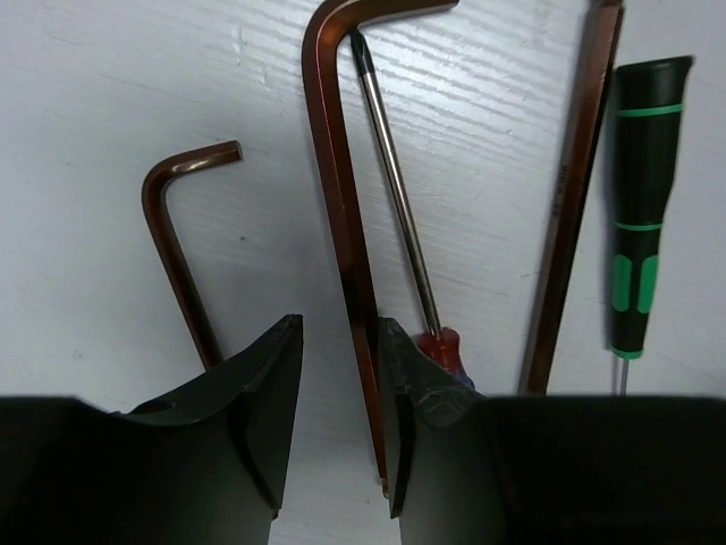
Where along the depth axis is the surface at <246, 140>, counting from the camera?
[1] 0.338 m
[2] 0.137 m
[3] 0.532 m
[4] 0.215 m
2
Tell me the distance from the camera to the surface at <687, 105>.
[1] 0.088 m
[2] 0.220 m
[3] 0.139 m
3
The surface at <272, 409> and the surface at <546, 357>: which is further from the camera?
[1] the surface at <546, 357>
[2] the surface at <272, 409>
1
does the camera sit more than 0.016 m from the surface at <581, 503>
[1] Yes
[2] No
1
